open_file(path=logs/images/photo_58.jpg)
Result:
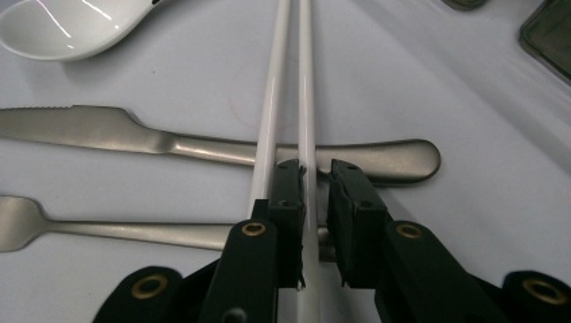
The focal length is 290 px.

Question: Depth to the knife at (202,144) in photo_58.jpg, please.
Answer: 126 mm

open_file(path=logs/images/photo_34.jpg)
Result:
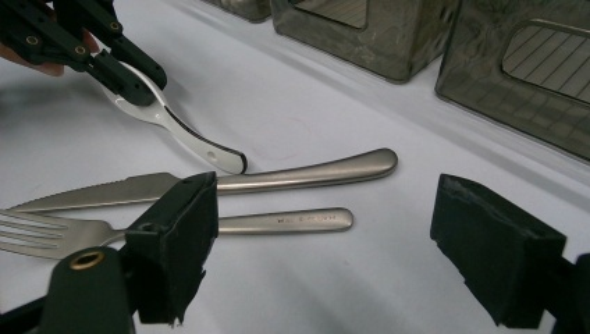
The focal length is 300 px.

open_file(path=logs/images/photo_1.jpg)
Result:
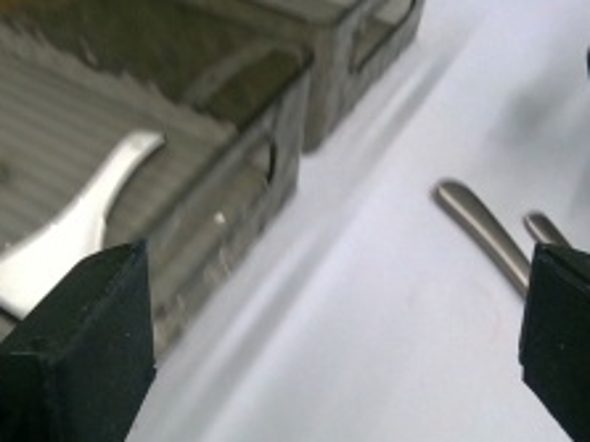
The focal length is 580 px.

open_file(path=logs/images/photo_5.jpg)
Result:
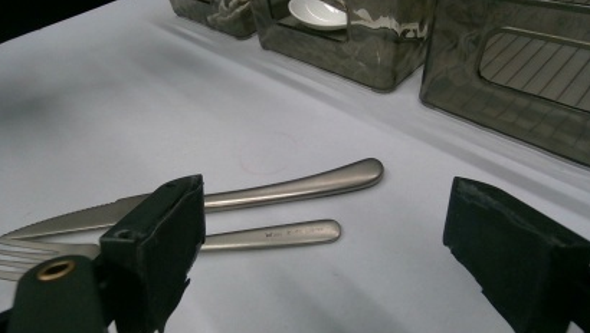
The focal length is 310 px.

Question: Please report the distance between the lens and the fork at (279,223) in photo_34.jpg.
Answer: 156 mm

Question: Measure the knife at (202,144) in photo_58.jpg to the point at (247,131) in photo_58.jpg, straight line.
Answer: 20 mm

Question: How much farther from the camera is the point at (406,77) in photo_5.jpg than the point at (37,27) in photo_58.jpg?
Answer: 96 mm

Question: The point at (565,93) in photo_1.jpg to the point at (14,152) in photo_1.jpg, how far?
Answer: 317 mm

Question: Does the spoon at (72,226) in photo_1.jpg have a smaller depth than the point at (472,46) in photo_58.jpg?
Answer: nope

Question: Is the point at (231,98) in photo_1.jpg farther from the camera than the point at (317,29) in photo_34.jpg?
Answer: yep

